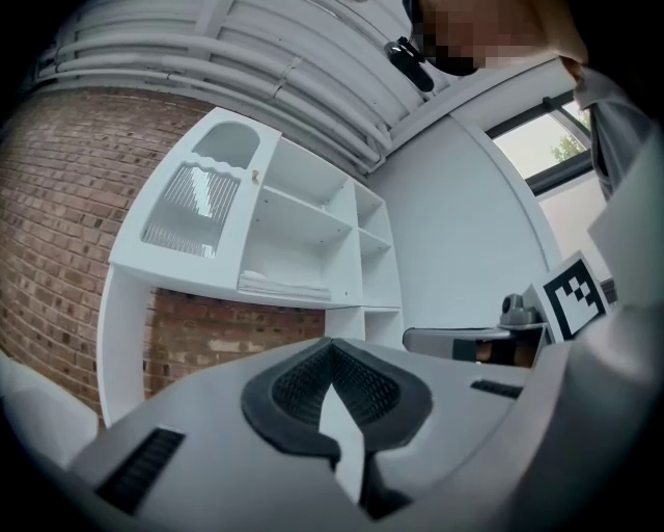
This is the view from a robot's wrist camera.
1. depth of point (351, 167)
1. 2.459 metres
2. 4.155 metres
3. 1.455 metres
3
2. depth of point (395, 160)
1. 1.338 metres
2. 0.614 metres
1
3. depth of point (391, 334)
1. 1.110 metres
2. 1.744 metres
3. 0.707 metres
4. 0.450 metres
3
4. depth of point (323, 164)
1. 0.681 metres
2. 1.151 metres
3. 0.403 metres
1
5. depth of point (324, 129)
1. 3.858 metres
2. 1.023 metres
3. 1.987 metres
2
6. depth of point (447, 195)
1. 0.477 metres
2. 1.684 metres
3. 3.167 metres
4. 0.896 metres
4
